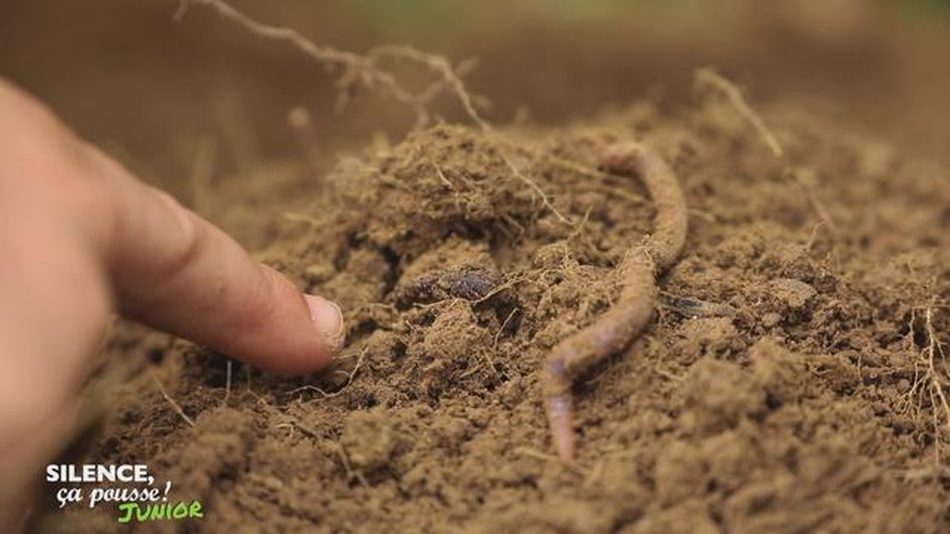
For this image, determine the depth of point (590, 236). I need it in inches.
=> approximately 10.3 inches
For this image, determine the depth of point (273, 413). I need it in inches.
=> approximately 9.4 inches
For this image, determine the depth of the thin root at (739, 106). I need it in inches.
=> approximately 11.6 inches
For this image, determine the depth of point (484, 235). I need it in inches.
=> approximately 10.4 inches
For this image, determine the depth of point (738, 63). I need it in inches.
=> approximately 15.8 inches
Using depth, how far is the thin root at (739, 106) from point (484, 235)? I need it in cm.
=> approximately 6.3 centimetres
